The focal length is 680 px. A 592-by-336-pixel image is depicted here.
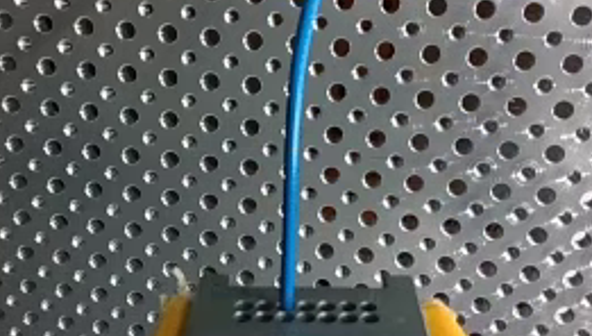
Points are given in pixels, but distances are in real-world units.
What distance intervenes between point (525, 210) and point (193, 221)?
162 mm

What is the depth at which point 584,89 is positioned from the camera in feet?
0.992

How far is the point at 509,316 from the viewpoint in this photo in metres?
0.338

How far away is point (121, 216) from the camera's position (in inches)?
13.82

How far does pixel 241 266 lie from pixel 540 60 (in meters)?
0.173

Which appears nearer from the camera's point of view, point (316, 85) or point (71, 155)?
point (316, 85)

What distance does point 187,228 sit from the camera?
34.8 centimetres

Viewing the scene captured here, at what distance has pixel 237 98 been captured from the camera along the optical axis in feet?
1.065

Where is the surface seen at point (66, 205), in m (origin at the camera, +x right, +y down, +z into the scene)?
(-0.118, 0.019, 0.353)

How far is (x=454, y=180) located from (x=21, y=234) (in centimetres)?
22.6

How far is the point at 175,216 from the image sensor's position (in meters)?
0.347

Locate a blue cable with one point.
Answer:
[298, 101]

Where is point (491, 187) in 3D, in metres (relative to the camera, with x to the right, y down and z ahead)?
(0.092, 0.009, 0.321)

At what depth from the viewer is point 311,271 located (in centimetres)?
34.6

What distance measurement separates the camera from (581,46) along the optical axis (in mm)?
298

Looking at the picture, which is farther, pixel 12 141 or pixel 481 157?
pixel 12 141

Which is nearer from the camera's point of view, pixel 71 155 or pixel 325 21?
pixel 325 21

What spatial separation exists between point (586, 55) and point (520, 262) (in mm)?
99

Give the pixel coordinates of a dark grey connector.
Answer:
[307, 328]
